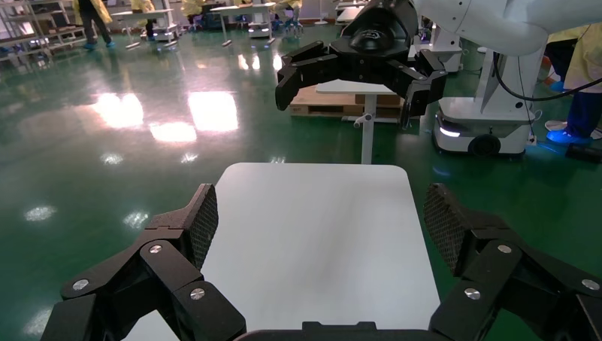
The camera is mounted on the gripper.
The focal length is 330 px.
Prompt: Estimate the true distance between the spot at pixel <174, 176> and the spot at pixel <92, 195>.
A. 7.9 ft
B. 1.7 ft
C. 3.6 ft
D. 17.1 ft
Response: B.

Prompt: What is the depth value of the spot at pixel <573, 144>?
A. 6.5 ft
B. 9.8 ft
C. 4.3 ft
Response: A.

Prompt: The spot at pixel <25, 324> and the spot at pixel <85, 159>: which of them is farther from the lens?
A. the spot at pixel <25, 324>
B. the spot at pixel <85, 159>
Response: B.

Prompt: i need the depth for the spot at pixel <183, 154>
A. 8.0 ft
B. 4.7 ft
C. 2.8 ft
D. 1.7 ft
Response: A.

